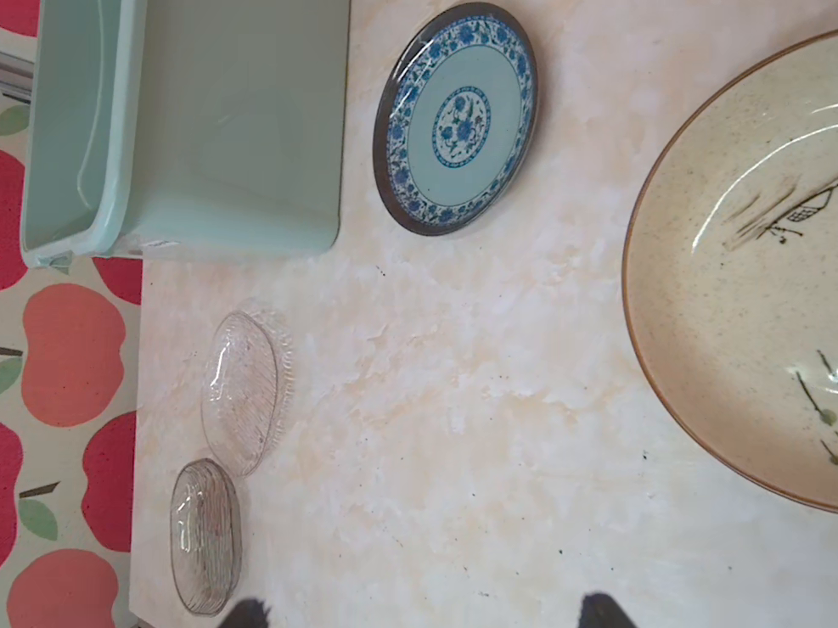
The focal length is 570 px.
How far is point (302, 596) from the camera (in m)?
0.494
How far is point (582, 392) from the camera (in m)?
0.328
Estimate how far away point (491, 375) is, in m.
0.374
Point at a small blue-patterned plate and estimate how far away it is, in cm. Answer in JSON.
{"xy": [453, 126], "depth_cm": 41.0}
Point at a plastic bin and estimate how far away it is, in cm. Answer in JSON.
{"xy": [194, 13], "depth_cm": 39.3}
